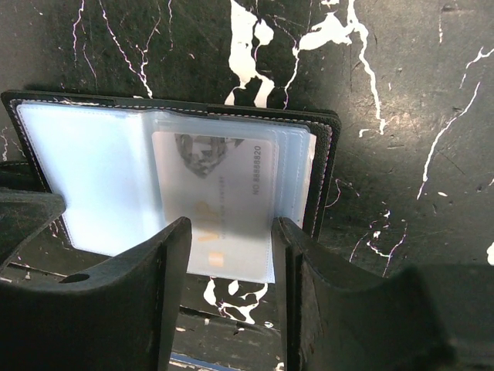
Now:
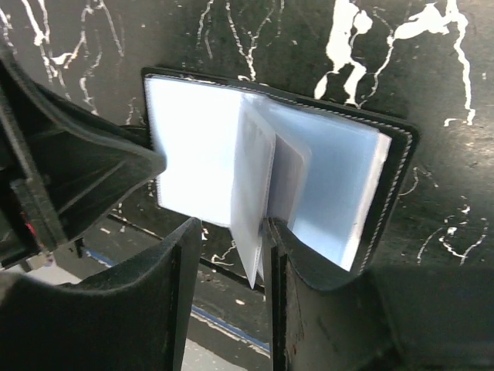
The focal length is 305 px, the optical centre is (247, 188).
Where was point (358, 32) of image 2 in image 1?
[260, 43]
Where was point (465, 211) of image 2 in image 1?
[386, 215]
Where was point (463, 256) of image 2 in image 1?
[389, 256]
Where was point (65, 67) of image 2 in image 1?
out of view
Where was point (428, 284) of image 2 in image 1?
on the gripper
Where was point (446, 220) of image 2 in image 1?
[370, 226]
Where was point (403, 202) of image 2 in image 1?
[329, 213]
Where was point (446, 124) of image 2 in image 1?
[360, 135]
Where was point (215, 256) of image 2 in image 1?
hidden
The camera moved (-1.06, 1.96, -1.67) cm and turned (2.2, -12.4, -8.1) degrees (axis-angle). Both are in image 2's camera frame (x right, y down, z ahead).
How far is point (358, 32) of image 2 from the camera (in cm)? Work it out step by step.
In image 1: (260, 43)
Lens distortion: small
Without the rotation = (260, 43) rotated by (-2.2, 12.4, 8.1) degrees = (347, 60)
Parallax in y = 60 - 32 = 28 px
Pixels from centre = 60 - 188 = -128 px
Depth = (focal length × move down - pixels from centre × move ahead) / parallax = (305 × 1.96 - (-128) × (-1.67)) / 28 = (597.8 - 213.76) / 28 = 384.04 / 28 = 13.7 cm
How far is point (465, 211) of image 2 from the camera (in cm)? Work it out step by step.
In image 1: (386, 215)
Lens distortion: small
Without the rotation = (386, 215) rotated by (-2.2, 12.4, 8.1) degrees = (470, 259)
Parallax in y = 259 - 211 = 48 px
Pixels from centre = 259 - 188 = 71 px
Depth = (focal length × move down - pixels from centre × move ahead) / parallax = (305 × 1.96 - 71 × (-1.67)) / 48 = (597.8 - (-118.57)) / 48 = 716.37 / 48 = 14.9 cm
